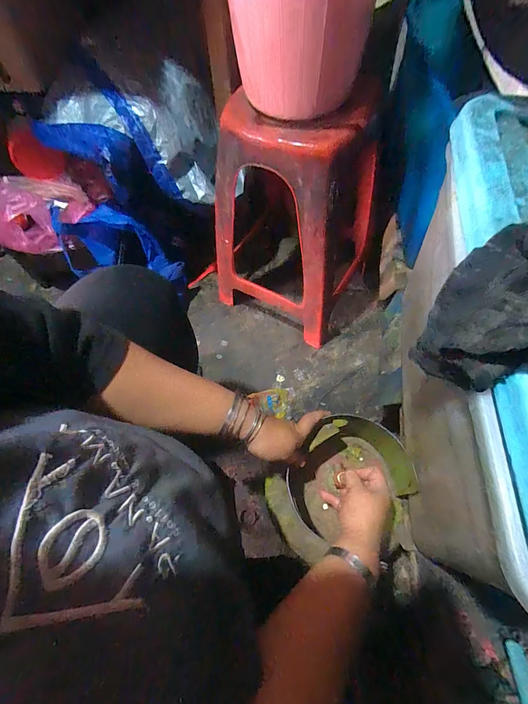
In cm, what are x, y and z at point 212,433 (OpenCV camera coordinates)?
(-6.2, 9.8, 38.9)

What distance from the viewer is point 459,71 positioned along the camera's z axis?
0.57 m

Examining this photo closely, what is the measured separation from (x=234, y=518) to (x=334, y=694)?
32.3cm

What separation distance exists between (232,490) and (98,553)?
0.56 m

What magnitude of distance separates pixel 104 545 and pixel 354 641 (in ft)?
1.53

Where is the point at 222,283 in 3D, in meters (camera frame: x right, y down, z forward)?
(-0.110, -0.184, 0.890)

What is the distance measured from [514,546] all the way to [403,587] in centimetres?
34.4

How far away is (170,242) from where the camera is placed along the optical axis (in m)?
0.94

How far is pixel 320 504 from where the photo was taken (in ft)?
1.70

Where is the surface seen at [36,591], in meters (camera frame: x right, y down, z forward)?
(-0.115, 0.121, 0.163)

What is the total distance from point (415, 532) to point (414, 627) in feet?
0.40

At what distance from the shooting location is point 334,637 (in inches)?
18.59

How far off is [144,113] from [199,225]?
266 millimetres

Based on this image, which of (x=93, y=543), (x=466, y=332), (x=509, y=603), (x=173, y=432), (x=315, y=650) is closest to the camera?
(x=93, y=543)

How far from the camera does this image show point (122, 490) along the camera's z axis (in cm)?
23.0

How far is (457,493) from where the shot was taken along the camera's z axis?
1.584ft

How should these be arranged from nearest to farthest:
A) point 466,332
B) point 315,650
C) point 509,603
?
1. point 466,332
2. point 509,603
3. point 315,650

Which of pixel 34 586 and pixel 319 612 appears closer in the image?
pixel 34 586

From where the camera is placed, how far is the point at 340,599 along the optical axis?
0.49 metres

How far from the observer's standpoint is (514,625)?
0.41m

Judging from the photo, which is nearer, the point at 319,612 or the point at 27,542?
the point at 27,542

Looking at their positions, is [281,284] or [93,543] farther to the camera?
[281,284]

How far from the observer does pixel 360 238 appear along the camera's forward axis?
810 mm
